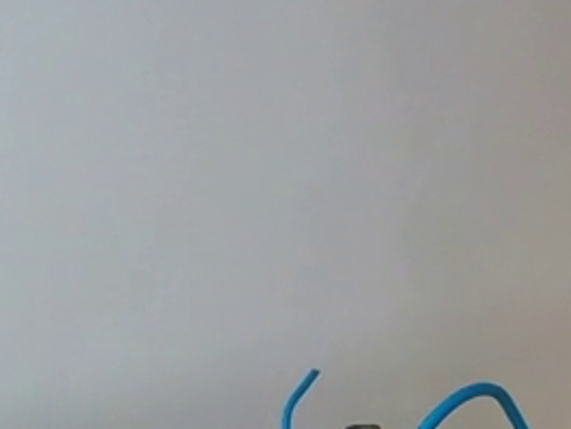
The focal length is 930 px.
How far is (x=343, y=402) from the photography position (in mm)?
579

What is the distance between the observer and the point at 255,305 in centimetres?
54.0

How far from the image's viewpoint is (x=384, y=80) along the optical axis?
514 mm

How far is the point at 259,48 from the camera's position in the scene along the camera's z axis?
490mm

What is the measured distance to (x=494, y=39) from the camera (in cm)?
52.3

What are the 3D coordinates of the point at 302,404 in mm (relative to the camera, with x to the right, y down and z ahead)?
(11, 118, 572)

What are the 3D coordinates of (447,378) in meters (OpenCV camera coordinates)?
(0.106, 0.107, 0.595)

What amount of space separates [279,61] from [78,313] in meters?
0.171

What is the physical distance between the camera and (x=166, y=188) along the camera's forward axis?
1.648 ft

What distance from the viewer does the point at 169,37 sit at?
0.477 meters

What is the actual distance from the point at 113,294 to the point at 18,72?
4.87 inches

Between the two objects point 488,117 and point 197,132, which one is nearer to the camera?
point 197,132

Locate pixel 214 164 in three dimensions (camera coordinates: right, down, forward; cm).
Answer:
(-3.6, -2.5, 50.5)

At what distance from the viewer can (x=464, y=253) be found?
0.565 m

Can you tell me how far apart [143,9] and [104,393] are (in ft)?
0.692

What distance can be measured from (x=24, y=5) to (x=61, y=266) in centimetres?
13.0

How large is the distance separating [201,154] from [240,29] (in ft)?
0.218

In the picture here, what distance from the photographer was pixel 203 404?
1.814ft

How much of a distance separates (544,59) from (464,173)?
3.09 inches

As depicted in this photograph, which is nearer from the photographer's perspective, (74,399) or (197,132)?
(197,132)
